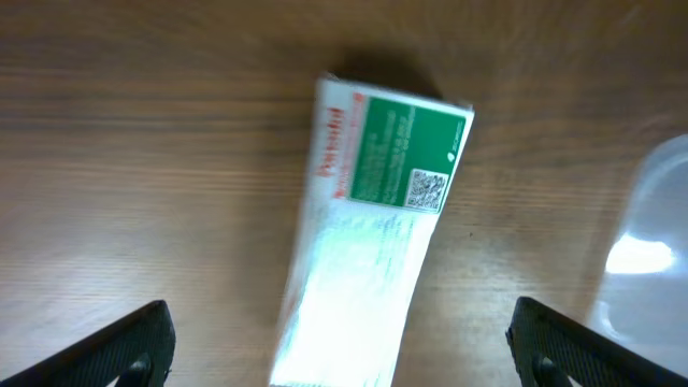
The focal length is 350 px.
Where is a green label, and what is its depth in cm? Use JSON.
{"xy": [412, 134], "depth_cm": 11.5}
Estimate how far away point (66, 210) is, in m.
0.15
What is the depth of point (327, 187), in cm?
11.6
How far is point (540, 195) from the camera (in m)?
0.16
